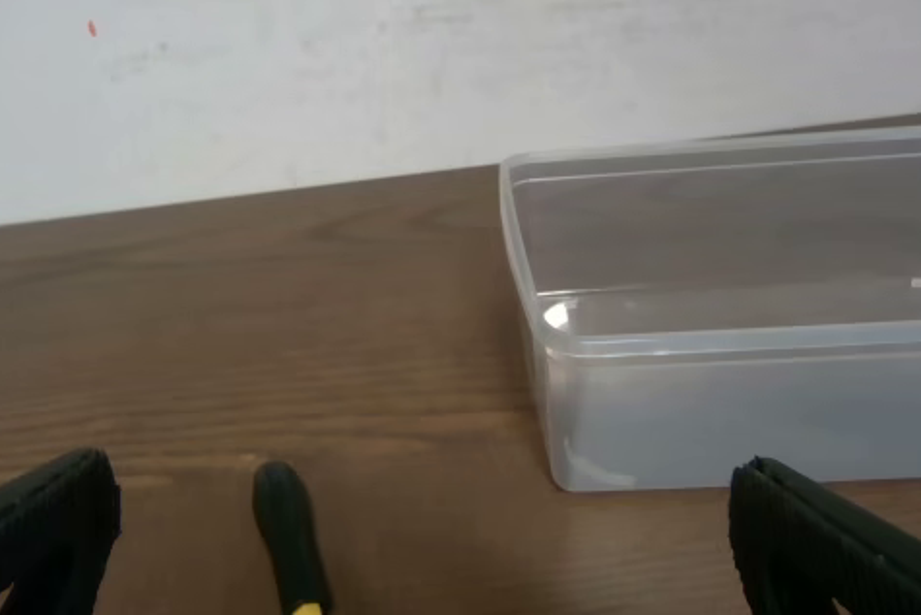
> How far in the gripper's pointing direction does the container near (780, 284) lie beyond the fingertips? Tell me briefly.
293 mm ahead.
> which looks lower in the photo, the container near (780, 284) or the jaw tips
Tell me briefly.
In the photo, the jaw tips appear lower than the container near (780, 284).
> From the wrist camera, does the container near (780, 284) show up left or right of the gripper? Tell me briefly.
From what I can see, right.
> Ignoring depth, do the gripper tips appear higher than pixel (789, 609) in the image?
Yes.
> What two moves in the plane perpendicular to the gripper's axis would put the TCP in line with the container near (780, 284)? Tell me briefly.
You'd move 233 mm to the right and 118 mm down.
